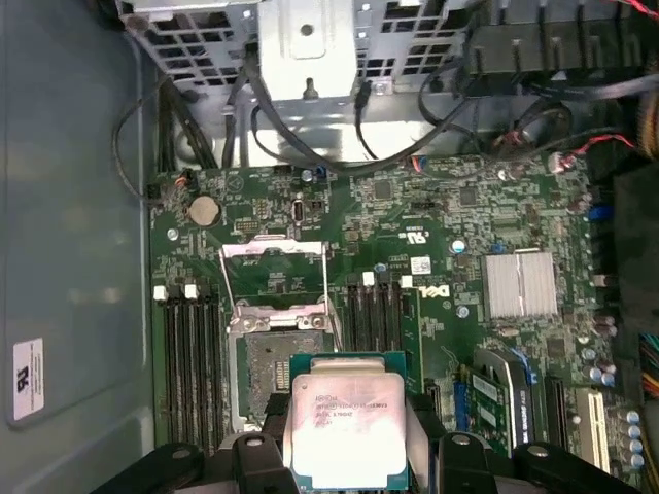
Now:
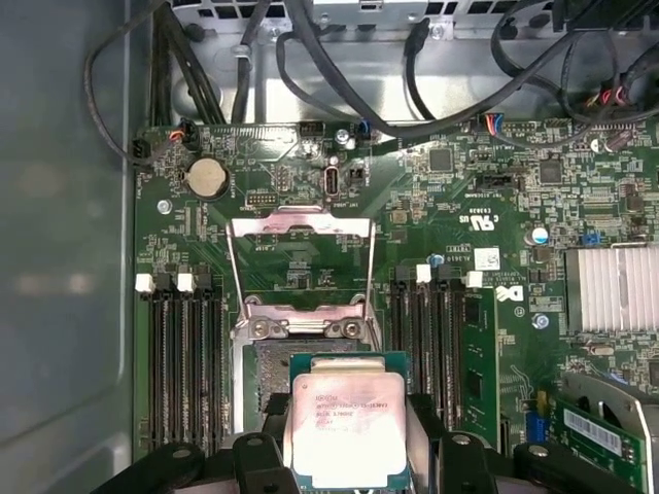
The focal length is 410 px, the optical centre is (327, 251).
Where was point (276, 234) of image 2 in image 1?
[256, 254]
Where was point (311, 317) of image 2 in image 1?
[286, 314]
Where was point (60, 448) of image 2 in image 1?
[106, 412]
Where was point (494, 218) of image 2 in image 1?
[425, 234]
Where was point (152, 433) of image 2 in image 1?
[169, 407]
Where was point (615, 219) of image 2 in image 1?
[518, 231]
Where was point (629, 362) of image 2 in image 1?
[532, 340]
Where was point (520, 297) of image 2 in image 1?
[447, 294]
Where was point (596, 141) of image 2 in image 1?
[503, 171]
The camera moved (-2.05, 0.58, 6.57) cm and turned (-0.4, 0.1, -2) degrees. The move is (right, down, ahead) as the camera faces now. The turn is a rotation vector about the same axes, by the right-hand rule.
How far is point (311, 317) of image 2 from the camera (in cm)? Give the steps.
In image 1: (286, 314)
Lens distortion: small
With the camera's turn undone = (286, 314) rotated by (0.4, -0.1, 2) degrees = (283, 310)
Shift in x = 283 - 311 = -28 px
Pixels from centre = 283 - 327 = -44 px
Depth = (focal length × move right - pixels from centre × move ahead) / shift = (410 × (-2.05) - (-44) × 6.57) / (-28) = (-840.5 - (-289.08)) / (-28) = -551.42 / (-28) = 19.7 cm
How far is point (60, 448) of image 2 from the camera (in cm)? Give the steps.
In image 1: (106, 412)
Lens distortion: small
With the camera's turn undone = (106, 412) rotated by (0.4, -0.1, 2) degrees = (100, 401)
Shift in y = 401 - 448 = -47 px
Pixels from centre = 401 - 251 = 150 px
Depth = (focal length × move down - pixels from centre × move ahead) / shift = (410 × 0.58 - 150 × 6.57) / (-47) = (237.8 - 985.5) / (-47) = -747.7 / (-47) = 15.9 cm
